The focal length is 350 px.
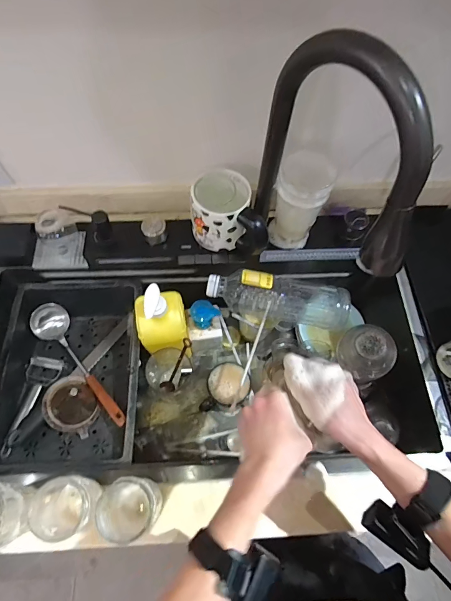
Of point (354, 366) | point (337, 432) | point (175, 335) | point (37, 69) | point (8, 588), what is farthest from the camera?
point (8, 588)

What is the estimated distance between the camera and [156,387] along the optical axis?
0.731 m

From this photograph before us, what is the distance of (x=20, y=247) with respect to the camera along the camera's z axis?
61.4 centimetres

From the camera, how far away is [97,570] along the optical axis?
110.0cm

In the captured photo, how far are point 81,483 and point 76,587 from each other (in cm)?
96.6

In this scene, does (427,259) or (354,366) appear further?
(427,259)

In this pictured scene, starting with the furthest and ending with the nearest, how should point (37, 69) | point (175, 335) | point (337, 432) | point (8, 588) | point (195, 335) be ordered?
point (8, 588)
point (37, 69)
point (195, 335)
point (175, 335)
point (337, 432)

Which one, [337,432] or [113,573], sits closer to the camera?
[337,432]

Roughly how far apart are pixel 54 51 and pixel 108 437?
81.1 centimetres

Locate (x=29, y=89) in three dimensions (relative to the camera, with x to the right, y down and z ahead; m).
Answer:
(-0.426, -0.459, 0.772)

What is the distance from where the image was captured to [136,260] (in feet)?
2.162

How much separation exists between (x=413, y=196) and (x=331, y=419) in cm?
25.5

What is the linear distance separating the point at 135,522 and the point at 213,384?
0.268 meters

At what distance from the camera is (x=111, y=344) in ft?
2.315

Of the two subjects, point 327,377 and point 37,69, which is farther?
point 37,69

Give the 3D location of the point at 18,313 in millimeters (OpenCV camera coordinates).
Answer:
(-385, 24, 659)

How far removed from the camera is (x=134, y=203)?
26.87 inches

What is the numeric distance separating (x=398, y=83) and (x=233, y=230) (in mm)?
324

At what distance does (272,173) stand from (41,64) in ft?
2.053

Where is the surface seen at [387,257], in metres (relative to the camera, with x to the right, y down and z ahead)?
(0.191, -0.051, 0.418)

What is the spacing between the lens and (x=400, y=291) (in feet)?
2.191

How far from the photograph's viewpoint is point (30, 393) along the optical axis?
0.637 meters

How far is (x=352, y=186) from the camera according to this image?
684 millimetres
